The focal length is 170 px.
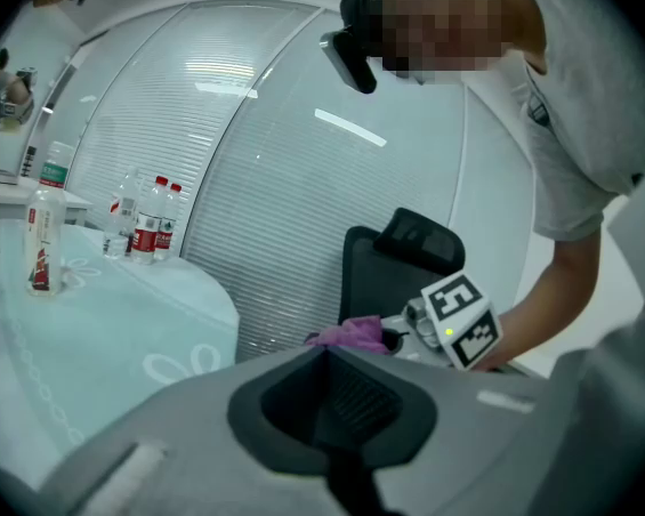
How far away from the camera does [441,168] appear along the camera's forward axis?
774mm

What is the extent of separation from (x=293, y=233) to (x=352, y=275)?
27.7 cm

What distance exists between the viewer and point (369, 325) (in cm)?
21.4

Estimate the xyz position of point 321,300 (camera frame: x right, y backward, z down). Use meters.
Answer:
(-0.004, -0.714, 0.181)

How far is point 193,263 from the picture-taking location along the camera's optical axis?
1.951 feet

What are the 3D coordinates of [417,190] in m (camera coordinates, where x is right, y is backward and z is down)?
(0.465, -0.757, -0.333)

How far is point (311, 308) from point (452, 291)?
60.3 cm

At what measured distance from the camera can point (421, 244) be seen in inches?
23.95

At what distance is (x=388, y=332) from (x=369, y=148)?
0.778 m

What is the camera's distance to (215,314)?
28.4 cm

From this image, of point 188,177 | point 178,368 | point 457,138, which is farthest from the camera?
point 457,138

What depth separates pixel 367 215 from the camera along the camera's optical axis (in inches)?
28.41

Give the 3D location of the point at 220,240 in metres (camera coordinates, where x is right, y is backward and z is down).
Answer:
(-0.397, -0.612, -0.070)

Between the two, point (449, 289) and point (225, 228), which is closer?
point (449, 289)

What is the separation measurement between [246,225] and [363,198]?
49.9 centimetres

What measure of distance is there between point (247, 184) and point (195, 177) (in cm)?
21.4

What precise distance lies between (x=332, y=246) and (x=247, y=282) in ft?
1.235

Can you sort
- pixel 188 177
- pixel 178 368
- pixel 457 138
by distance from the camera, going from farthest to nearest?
pixel 457 138 > pixel 188 177 > pixel 178 368

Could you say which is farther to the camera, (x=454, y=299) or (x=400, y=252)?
(x=400, y=252)

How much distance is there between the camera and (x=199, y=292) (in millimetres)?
333

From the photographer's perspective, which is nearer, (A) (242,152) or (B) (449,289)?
(B) (449,289)

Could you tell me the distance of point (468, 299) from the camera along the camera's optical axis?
141 millimetres

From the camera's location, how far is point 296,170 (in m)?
0.652
